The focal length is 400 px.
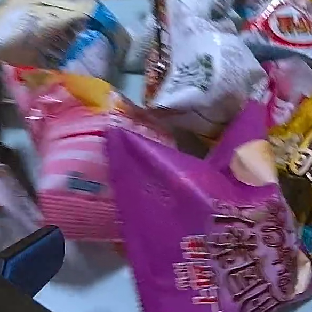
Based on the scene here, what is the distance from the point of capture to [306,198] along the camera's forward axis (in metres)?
0.223

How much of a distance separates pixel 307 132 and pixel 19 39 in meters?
0.191

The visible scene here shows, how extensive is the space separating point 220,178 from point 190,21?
0.129 m

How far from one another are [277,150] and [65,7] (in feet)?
0.558

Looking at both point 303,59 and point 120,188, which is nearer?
point 120,188

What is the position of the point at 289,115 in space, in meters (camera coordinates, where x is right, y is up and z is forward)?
(0.089, 0.026, 0.253)

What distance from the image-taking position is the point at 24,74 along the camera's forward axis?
8.33 inches

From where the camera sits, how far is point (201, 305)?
16.9 centimetres

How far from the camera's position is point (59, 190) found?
0.173m

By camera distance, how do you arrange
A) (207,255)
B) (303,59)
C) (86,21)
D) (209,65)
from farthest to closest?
(303,59)
(86,21)
(209,65)
(207,255)

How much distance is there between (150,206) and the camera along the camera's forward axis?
171 millimetres

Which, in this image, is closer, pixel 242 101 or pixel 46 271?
pixel 46 271

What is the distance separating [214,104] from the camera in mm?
228

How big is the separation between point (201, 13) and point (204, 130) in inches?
4.27

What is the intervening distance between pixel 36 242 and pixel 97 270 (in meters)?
0.108

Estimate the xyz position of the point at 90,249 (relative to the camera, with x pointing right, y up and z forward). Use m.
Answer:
(-0.039, -0.056, 0.229)

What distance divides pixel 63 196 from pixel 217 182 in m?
0.068

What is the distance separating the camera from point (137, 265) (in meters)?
0.173

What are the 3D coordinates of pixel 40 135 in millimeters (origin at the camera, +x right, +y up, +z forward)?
(-62, 10, 207)

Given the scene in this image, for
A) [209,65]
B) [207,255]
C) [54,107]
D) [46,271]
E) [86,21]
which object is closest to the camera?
[46,271]

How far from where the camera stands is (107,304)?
8.29 inches

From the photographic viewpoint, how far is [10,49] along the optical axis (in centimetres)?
23.4

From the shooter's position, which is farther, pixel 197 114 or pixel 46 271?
pixel 197 114
